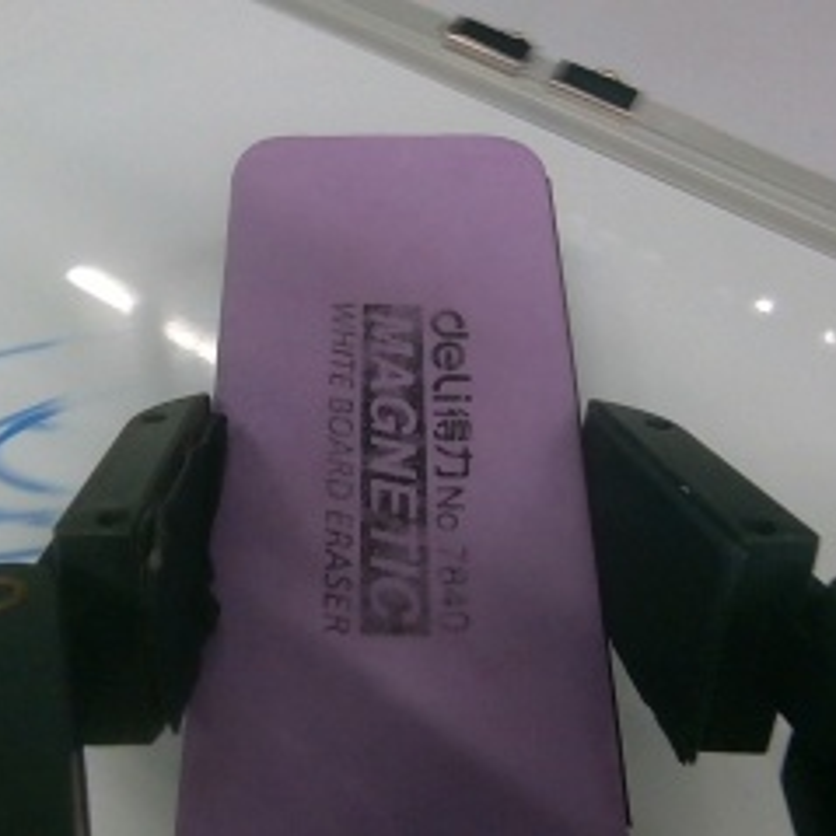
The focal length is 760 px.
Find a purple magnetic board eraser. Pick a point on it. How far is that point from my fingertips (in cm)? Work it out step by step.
Where the fingertips would meet: pixel (380, 463), depth ≈ 11.2 cm
Purple magnetic board eraser: pixel (400, 711), depth ≈ 8.0 cm
Forward = object depth - fingertip depth = 8.0 - 11.2 = -3.2 cm
Right of the fingertips ≈ 0.0 cm
Down from the fingertips ≈ 2.4 cm
Straight-line distance = √(forward² + right² + down²) = √((-3.2)² + 0.0² + 2.4²) = 4.0 cm
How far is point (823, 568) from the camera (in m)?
0.126
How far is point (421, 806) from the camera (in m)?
0.077
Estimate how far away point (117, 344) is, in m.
0.139
